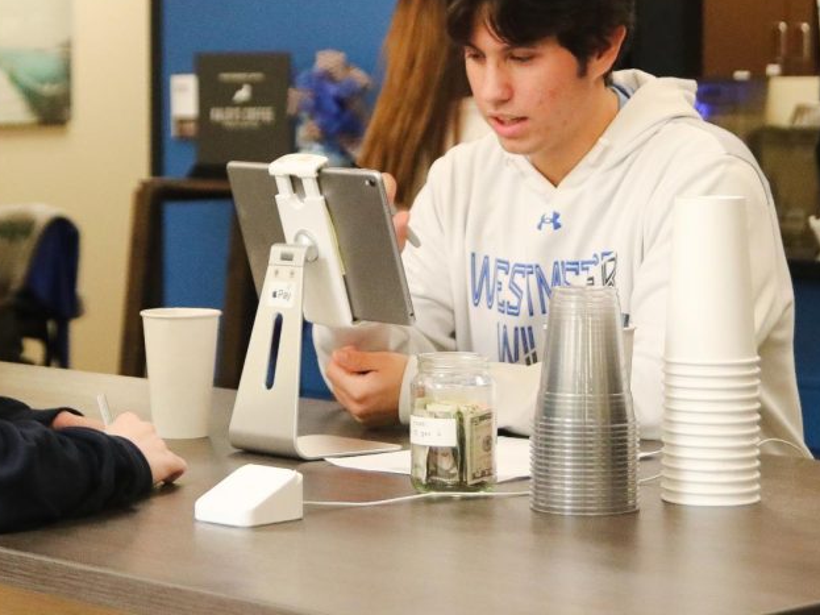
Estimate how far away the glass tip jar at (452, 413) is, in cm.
180.1
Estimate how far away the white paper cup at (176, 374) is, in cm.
218.4
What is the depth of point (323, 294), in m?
2.045
